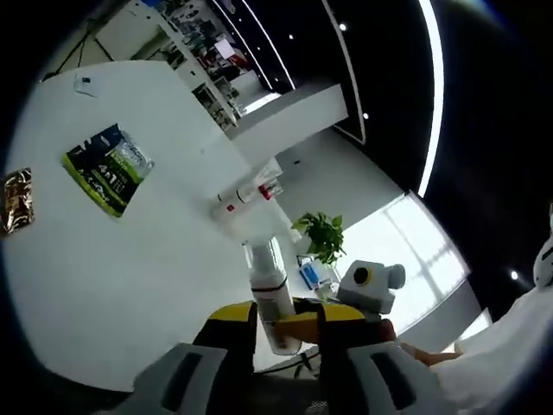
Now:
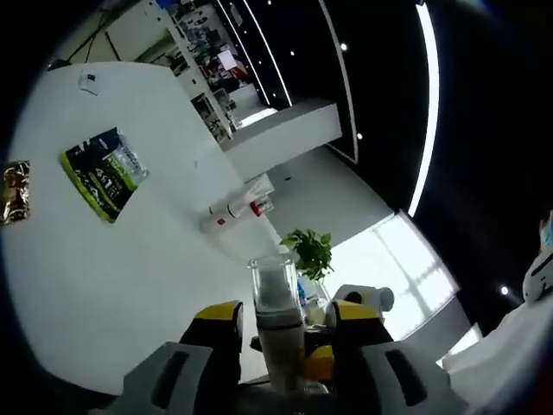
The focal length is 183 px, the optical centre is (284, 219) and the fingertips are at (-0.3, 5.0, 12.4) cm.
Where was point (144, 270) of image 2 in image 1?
[154, 262]
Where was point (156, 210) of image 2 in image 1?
[164, 200]
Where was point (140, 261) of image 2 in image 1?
[150, 253]
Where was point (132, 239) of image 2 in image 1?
[141, 231]
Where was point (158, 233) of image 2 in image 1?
[167, 223]
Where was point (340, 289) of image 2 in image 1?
[350, 267]
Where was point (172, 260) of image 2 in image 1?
[183, 250]
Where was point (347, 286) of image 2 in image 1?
[357, 262]
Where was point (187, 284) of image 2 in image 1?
[198, 273]
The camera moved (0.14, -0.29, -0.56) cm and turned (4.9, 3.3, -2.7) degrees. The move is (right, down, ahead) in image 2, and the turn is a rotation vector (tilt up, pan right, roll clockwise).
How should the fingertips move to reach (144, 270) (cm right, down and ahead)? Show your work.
Same point in image 1: (154, 262)
Lens distortion: too large to triangulate
Depth by eye ≈ 16.8 cm
Right of the camera ≈ -17.0 cm
Down from the camera ≈ 6.2 cm
Offset = (right, down, depth) − fingertips = (-17.0, 6.2, 16.8) − (-0.3, 5.0, 12.4) = (-16.7, 1.2, 4.4) cm
Between the fingers? no
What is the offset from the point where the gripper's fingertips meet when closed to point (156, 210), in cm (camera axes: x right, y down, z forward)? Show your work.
Same point in image 1: (164, 200)
Lens distortion: too large to triangulate
Depth by eye ≈ 24.4 cm
Right of the camera ≈ -20.8 cm
Down from the camera ≈ -1.4 cm
Offset = (right, down, depth) − fingertips = (-20.8, -1.4, 24.4) − (-0.3, 5.0, 12.4) = (-20.5, -6.4, 12.0) cm
Between the fingers? no
